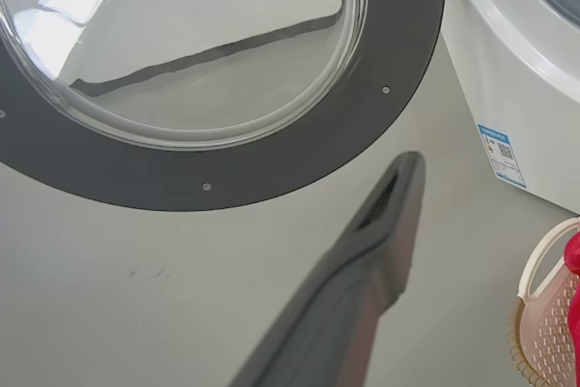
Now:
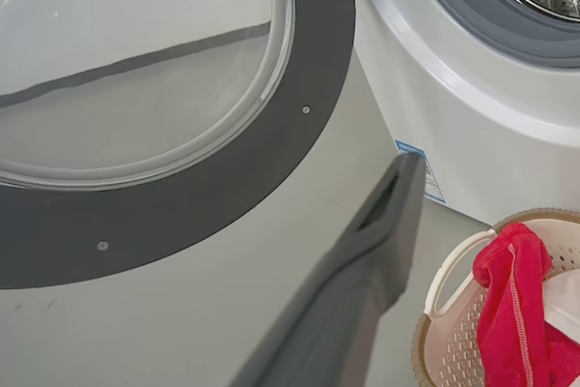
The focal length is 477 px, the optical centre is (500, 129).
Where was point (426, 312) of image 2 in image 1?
[520, 296]
